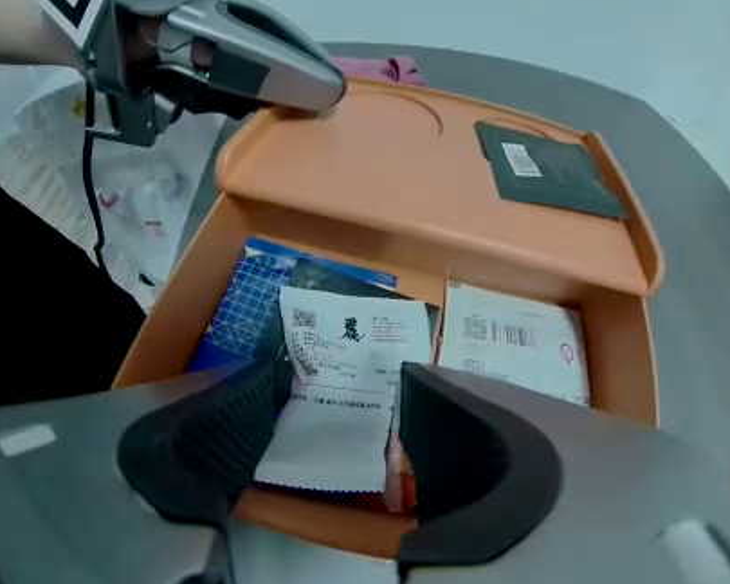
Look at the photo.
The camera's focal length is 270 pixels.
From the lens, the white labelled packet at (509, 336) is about 0.153 meters away.
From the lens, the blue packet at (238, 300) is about 0.145 meters away.
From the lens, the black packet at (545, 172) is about 0.135 meters away.
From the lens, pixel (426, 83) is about 0.322 meters away.
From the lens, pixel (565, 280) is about 0.142 meters away.
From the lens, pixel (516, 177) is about 0.133 meters away.
